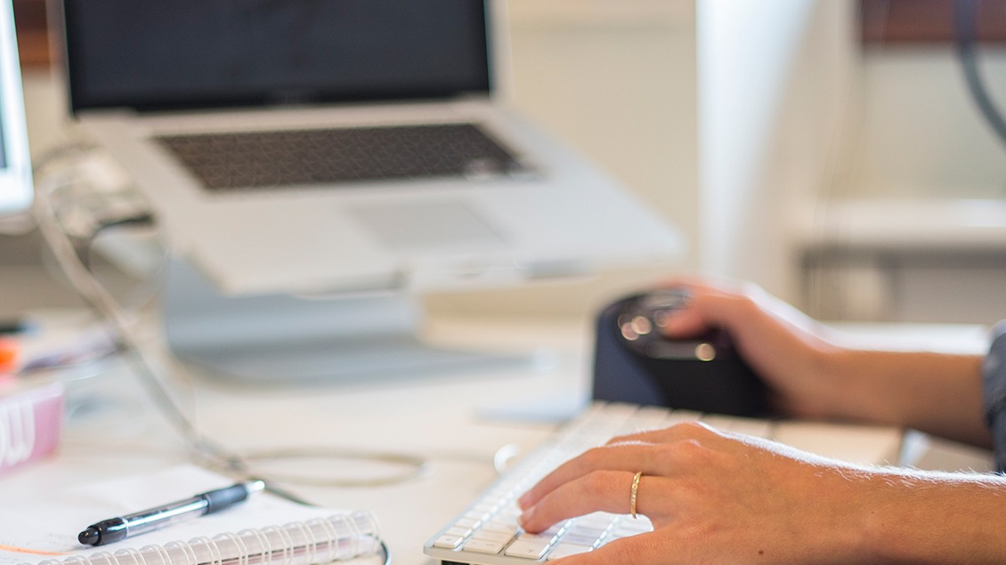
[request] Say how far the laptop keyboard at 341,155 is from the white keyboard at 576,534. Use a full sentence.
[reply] The estimated distance from the white keyboard at 576,534 to the laptop keyboard at 341,155 is 0.528 m.
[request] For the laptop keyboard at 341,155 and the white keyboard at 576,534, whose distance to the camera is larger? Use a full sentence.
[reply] Between the laptop keyboard at 341,155 and the white keyboard at 576,534, the one lying at greater depth is the laptop keyboard.
